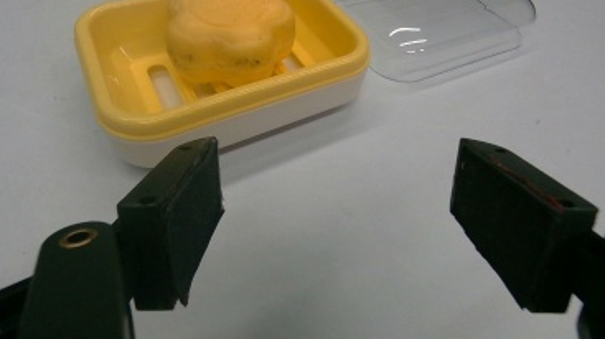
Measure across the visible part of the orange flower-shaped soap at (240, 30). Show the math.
Real span ≈ 6.3 cm
Edges: (167, 49), (294, 17)
Span in the image = sqrt((294 - 167)^2 + (49 - 17)^2) = 131 px
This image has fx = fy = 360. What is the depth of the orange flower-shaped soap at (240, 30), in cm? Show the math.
Distance from the camera = focal length * real span / span in the image = 360 * 6.3 / 131 = 17.3 cm
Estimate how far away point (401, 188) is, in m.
0.168
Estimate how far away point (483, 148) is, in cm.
8.8
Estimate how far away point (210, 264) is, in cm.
13.8
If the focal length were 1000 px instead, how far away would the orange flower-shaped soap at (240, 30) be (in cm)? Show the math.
Distance from the camera = focal length * real span / span in the image = 1000 * 6.3 / 131 = 48.1 cm
